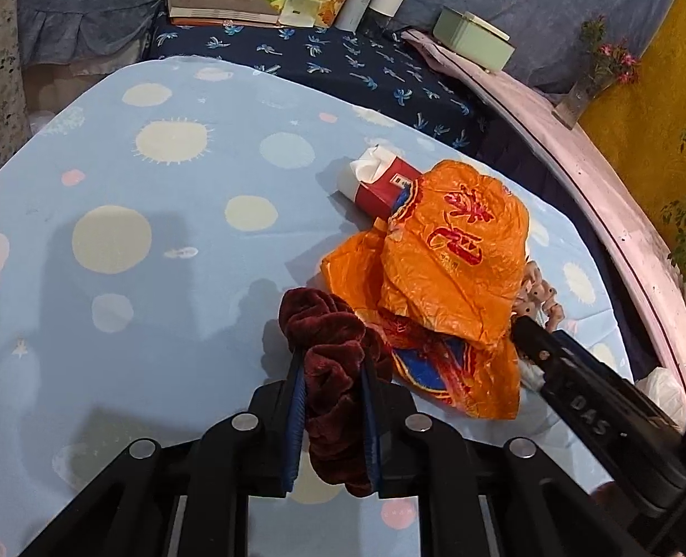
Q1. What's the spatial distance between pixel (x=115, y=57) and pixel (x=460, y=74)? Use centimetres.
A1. 78.6

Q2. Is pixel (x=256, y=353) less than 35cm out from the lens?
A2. Yes.

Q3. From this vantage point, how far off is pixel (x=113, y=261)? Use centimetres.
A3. 16.0

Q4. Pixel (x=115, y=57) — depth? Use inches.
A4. 19.8

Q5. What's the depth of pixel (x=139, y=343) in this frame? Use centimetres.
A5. 14.4

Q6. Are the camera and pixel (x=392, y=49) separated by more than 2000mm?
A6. No.

